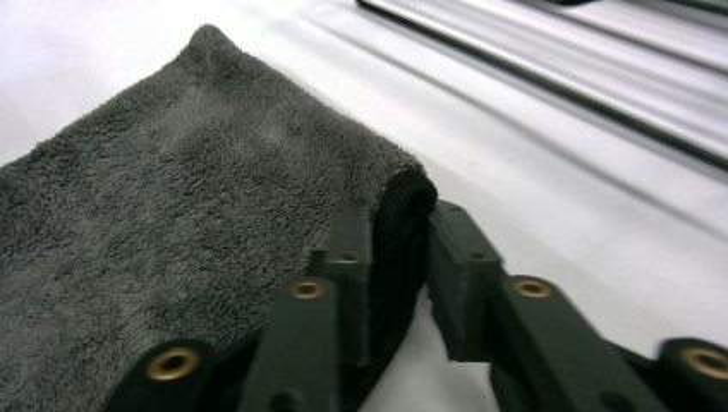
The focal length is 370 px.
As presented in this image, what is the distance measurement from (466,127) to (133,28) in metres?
0.23

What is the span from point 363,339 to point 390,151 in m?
0.05

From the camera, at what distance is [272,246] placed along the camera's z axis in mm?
95

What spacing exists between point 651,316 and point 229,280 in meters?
0.12

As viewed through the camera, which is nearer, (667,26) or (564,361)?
(564,361)

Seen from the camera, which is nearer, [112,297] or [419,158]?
[112,297]

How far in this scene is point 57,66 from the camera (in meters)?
0.23

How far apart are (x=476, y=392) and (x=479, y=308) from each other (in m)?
0.04

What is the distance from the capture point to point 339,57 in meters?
0.19

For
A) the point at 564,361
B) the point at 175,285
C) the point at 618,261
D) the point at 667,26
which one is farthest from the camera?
the point at 667,26

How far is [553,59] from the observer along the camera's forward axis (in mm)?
167

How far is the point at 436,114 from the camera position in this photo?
0.16m

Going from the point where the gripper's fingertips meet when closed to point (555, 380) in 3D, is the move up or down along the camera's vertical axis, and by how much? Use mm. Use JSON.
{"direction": "down", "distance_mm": 17}

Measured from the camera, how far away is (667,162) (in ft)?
0.43

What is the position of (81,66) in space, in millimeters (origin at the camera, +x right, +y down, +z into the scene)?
(-171, -85, 224)

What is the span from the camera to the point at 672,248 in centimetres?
11.6

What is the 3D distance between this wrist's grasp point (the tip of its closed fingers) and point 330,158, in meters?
0.03

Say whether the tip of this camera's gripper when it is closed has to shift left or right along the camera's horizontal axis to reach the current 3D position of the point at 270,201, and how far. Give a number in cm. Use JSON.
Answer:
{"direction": "left", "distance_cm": 3.5}

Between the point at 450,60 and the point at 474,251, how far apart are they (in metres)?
0.13

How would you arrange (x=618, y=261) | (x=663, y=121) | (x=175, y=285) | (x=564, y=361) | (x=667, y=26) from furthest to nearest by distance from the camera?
1. (x=667, y=26)
2. (x=663, y=121)
3. (x=618, y=261)
4. (x=175, y=285)
5. (x=564, y=361)

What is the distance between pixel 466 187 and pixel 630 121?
7.1 cm

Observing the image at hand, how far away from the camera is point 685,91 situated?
0.15 metres

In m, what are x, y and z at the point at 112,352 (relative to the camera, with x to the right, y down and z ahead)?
(-0.058, 0.034, 0.086)

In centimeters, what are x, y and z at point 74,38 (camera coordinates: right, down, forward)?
(-19.0, -11.0, 24.4)

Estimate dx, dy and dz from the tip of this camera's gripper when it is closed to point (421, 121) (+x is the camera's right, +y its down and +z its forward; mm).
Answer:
(16, -43, 47)

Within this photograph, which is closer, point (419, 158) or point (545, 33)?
point (419, 158)

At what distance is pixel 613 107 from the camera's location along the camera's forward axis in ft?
0.49
